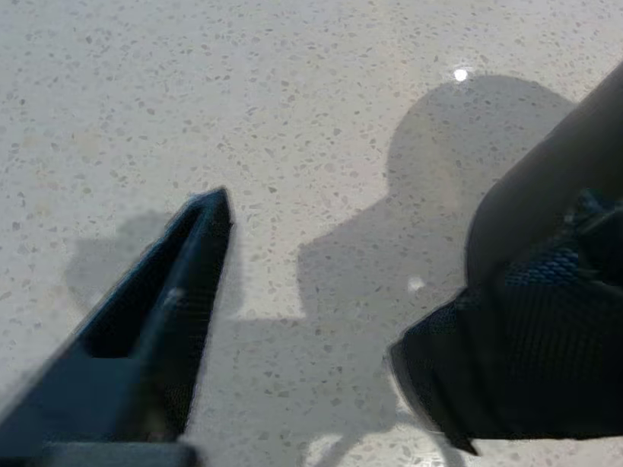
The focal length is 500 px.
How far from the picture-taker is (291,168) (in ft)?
0.823

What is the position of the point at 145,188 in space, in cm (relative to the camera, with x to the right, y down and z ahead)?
(-8.1, -2.3, 24.8)

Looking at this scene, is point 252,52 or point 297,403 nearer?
point 297,403

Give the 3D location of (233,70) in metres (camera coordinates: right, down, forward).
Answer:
(-0.043, -0.090, 0.268)

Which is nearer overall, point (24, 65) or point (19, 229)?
point (19, 229)

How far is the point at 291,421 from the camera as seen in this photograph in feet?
0.701

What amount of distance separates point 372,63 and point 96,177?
157 millimetres

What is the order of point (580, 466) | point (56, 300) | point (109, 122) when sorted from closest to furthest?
point (580, 466), point (56, 300), point (109, 122)

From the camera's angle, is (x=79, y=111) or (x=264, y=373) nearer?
(x=264, y=373)

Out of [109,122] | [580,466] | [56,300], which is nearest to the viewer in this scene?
[580,466]

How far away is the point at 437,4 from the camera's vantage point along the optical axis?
0.280 m

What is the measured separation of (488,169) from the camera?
0.819ft

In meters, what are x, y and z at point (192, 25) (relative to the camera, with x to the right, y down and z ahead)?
(-0.066, -0.118, 0.277)

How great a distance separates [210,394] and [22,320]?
91 millimetres

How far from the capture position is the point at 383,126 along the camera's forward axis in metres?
0.257

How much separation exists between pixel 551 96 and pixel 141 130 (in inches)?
8.86

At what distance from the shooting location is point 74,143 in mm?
255

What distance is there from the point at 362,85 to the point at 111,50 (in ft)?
0.453

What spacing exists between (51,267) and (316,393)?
0.135 m

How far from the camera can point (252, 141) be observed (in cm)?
25.6

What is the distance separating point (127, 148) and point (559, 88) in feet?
0.783

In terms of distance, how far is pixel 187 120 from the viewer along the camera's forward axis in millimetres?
259

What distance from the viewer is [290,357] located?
222 mm
